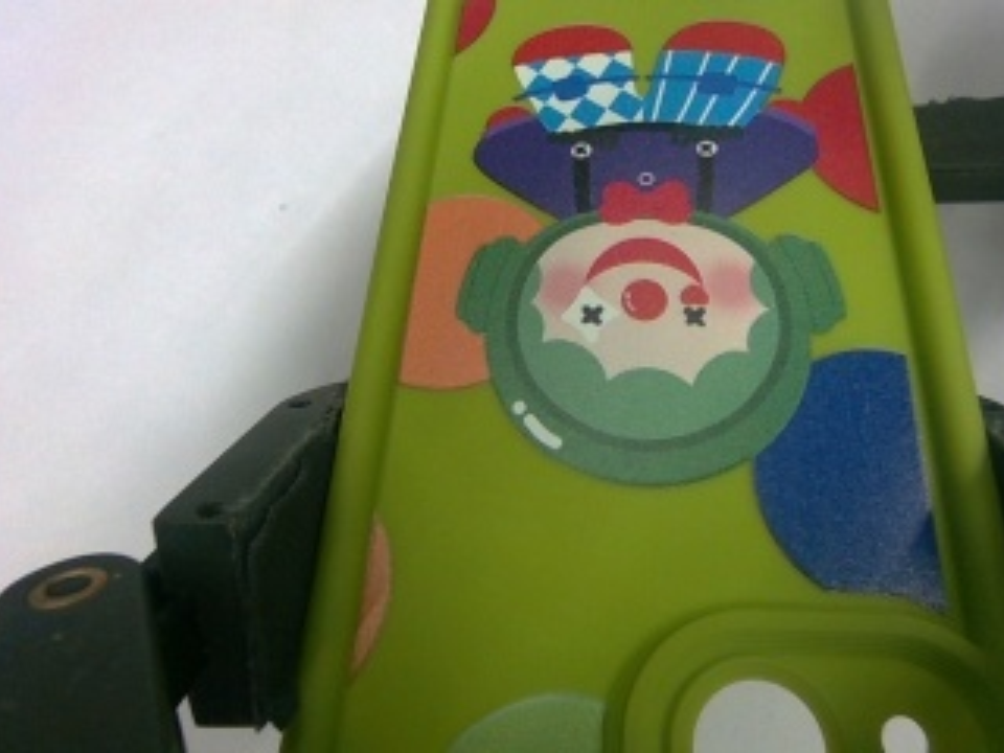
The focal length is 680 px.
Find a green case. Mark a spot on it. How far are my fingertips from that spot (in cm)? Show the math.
Where the fingertips would meet: at (632, 415), depth ~ 11.2 cm
Green case: at (666, 538), depth ~ 6.7 cm
Forward = object depth - fingertip depth = 6.7 - 11.2 = -4.5 cm
Right of the fingertips ~ -0.1 cm
Down from the fingertips ~ 0.9 cm
Total distance = sqrt(forward**2 + right**2 + down**2) = sqrt((-4.5)**2 + (-0.1)**2 + 0.9**2) = 4.6 cm
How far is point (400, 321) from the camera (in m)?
0.079
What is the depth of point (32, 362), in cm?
15.8
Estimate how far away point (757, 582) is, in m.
0.064
